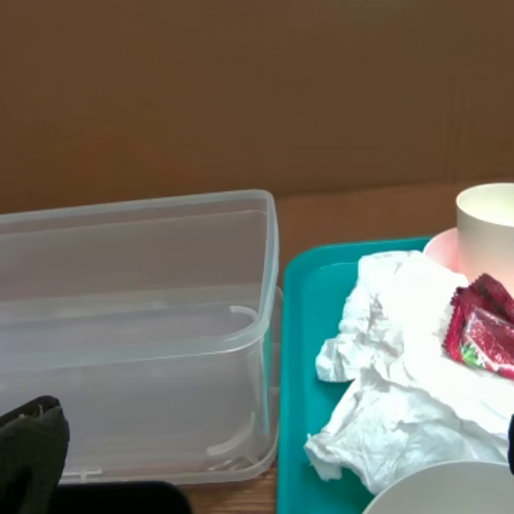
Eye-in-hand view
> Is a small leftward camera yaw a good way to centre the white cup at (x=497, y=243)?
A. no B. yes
A. no
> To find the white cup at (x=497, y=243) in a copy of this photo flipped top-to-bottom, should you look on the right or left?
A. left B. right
B. right
